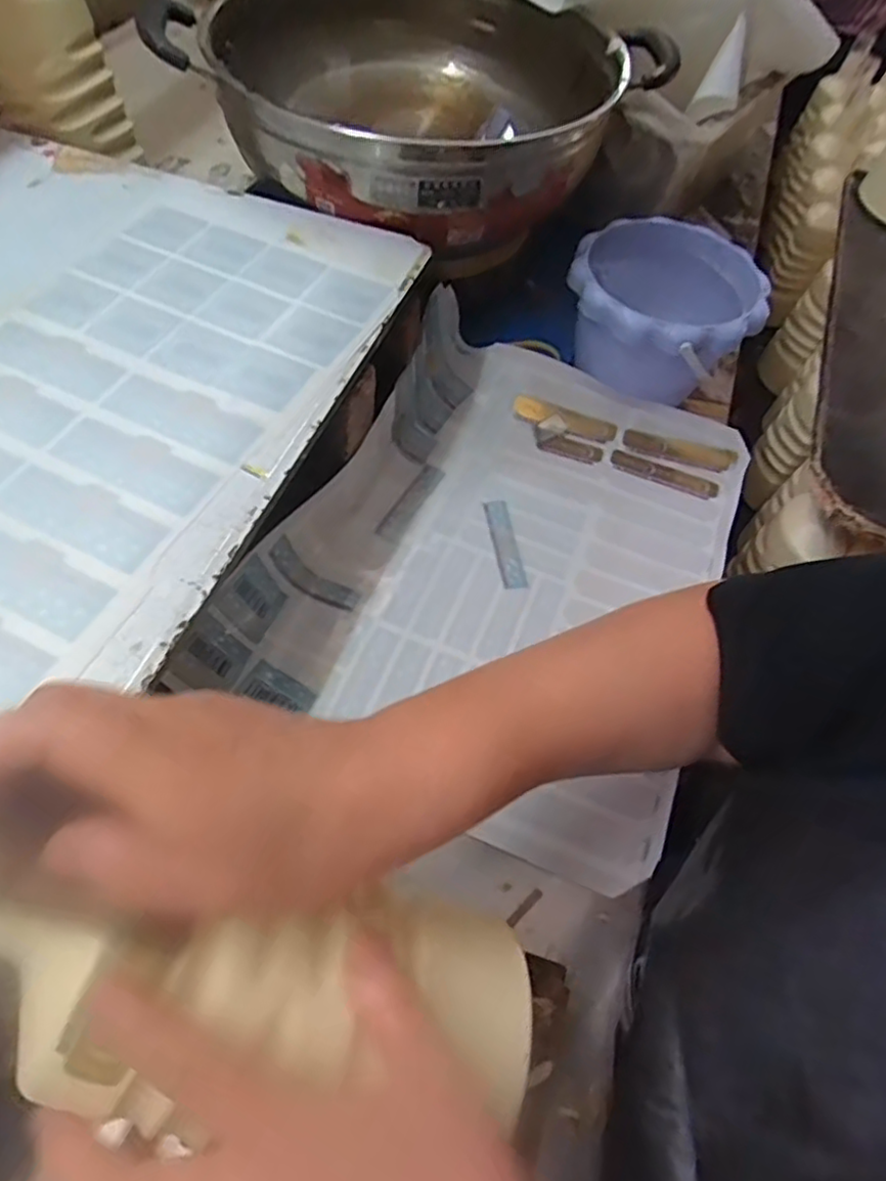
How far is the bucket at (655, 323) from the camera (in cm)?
60.2
